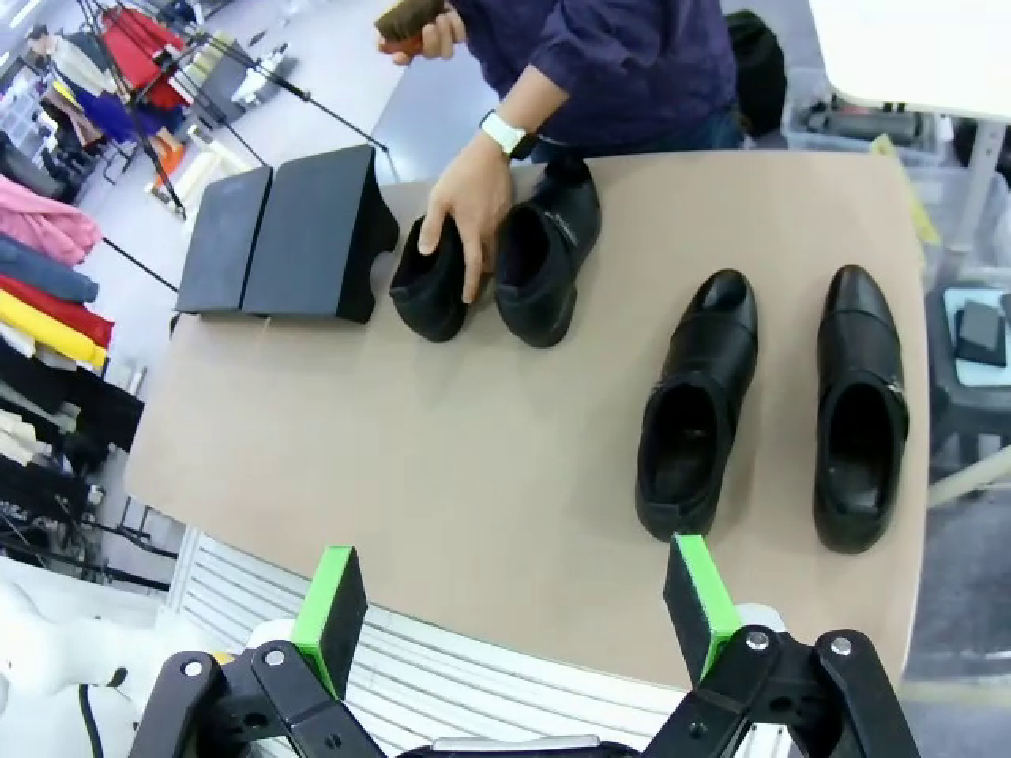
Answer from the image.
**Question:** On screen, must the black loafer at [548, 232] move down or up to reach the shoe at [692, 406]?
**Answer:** down

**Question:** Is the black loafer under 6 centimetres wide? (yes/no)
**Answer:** no

